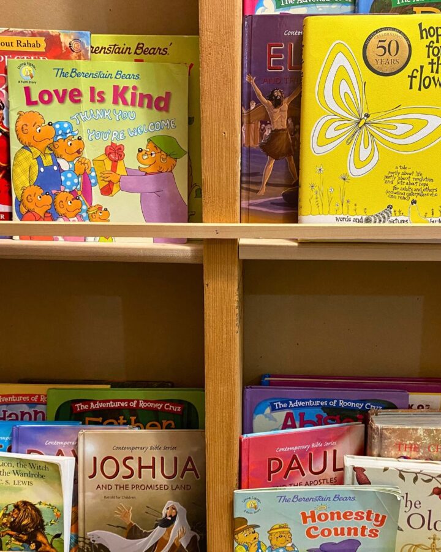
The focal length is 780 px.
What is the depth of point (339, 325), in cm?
105.4
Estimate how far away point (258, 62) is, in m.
0.866
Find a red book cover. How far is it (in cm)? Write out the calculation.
Position in the image: (298, 456)
Edge pixels: (241, 468), (363, 443)
Apparent size = sqrt((363 - 241)^2 + (468 - 443)^2) = 125 px
Physical size: about 15.0 cm
Distance from the camera = focal length * physical size / apparent size = 780 * 15.0 / 125 = 93.6 cm
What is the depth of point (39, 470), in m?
0.936
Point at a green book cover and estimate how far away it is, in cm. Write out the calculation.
Position in the image: (171, 56)
Edge pixels: (140, 36), (201, 220)
Apparent size = sqrt((201 - 140)^2 + (220 - 36)^2) = 194 px
Physical size: about 23.0 cm
Distance from the camera = focal length * physical size / apparent size = 780 * 23.0 / 194 = 92.5 cm
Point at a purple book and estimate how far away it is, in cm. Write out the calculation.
Position in the image: (270, 119)
Edge pixels: (268, 222), (274, 16)
Apparent size = sqrt((274 - 268)^2 + (222 - 16)^2) = 206 px
Physical size: about 23.1 cm
Distance from the camera = focal length * physical size / apparent size = 780 * 23.1 / 206 = 87.5 cm
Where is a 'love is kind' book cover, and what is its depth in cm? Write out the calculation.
Position in the image: (98, 143)
Edge pixels: (10, 123), (187, 162)
Apparent size = sqrt((187 - 10)^2 + (162 - 123)^2) = 181 px
Physical size: about 21.0 cm
Distance from the camera = focal length * physical size / apparent size = 780 * 21.0 / 181 = 90.5 cm
